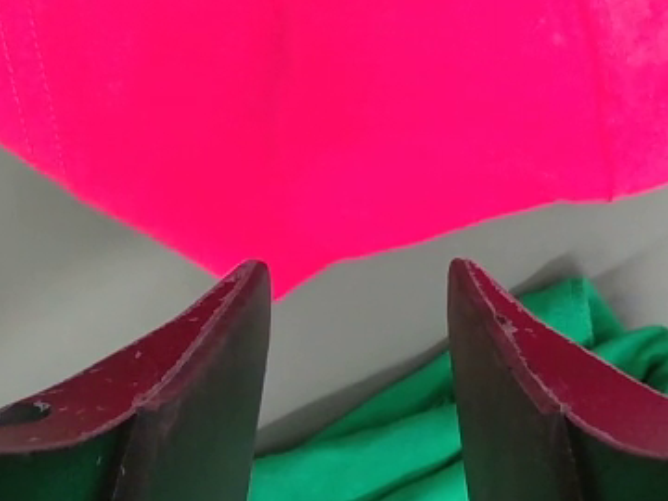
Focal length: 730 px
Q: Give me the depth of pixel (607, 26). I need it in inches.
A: 8.0 inches
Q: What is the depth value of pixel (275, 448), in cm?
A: 24.7 centimeters
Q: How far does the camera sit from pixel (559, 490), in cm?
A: 6.7 centimeters
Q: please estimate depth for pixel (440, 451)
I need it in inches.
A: 9.1 inches
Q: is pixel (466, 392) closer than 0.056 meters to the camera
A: nope
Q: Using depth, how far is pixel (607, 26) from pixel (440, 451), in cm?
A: 13.8 centimeters
